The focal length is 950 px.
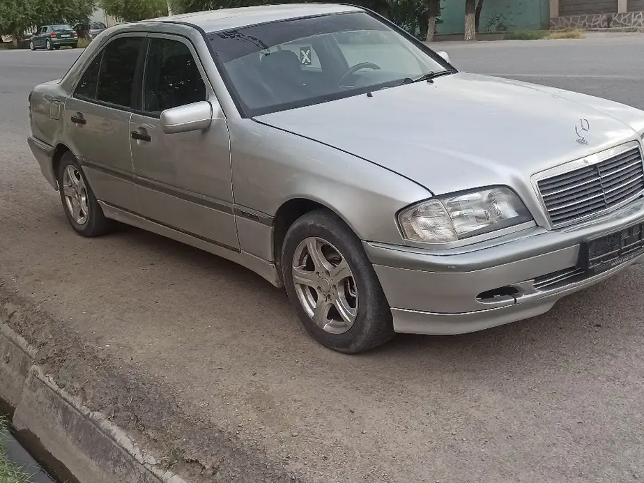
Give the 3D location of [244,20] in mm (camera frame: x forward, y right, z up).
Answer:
(5694, -468, 1345)

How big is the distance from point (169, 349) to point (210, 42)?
181cm

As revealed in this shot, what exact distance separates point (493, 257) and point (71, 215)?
4.10m

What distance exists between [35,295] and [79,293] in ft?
1.02

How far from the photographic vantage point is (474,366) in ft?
14.0

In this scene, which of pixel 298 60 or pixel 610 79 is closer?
pixel 298 60

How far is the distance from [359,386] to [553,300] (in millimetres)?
909

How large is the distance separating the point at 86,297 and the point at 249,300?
1053 millimetres

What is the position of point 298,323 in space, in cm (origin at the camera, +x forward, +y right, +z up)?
(498, -12, -42)

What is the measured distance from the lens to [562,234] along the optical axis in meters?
4.06

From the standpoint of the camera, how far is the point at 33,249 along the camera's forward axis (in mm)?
6845

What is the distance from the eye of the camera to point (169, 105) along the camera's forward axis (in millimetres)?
5534

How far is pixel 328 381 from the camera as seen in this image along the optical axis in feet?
13.9

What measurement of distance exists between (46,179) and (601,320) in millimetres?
5285

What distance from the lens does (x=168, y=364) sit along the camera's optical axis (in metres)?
4.62

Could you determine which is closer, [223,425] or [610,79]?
[223,425]

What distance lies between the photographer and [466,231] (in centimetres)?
397

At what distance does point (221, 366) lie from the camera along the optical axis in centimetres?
453

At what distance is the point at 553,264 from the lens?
13.2 feet

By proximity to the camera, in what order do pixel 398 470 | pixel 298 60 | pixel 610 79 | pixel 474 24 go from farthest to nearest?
1. pixel 474 24
2. pixel 610 79
3. pixel 298 60
4. pixel 398 470

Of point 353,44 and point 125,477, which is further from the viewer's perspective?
point 353,44

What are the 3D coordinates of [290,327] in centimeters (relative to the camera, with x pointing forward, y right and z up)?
(493, -16, -44)

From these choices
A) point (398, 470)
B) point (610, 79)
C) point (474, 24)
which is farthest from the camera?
point (474, 24)
